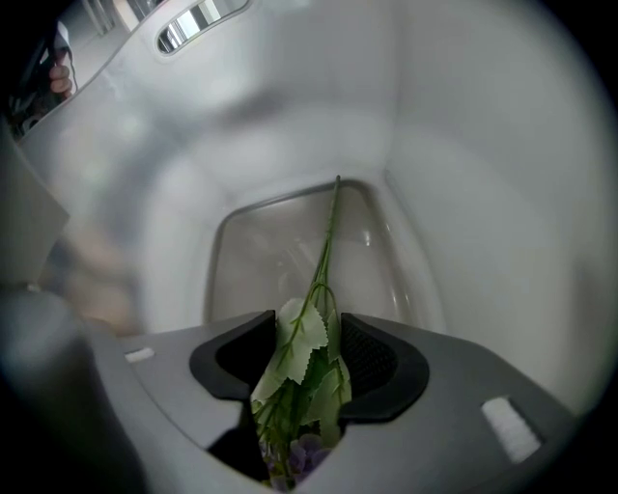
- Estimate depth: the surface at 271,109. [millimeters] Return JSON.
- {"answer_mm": 184}
